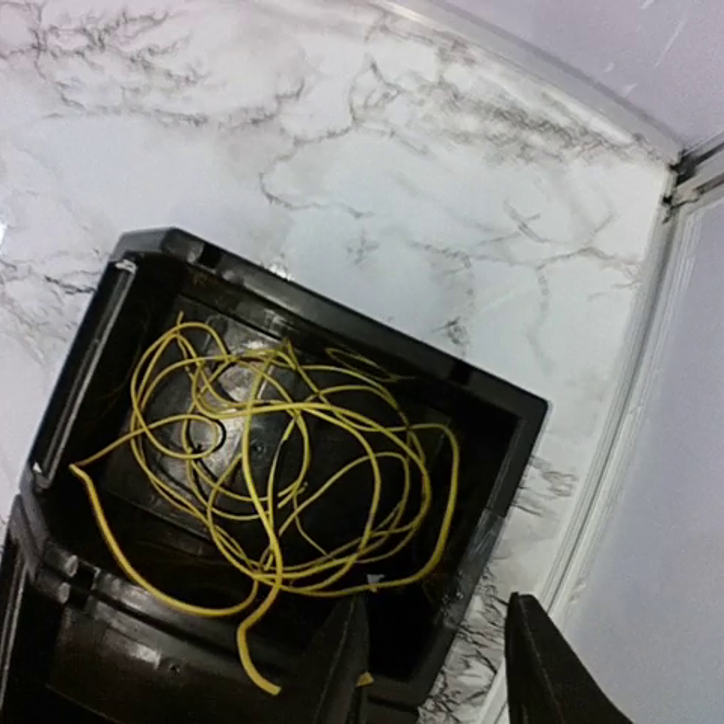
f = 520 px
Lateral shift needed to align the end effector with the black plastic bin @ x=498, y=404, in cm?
right: 2.1 centimeters

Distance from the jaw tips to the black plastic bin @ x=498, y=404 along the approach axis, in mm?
86 millimeters

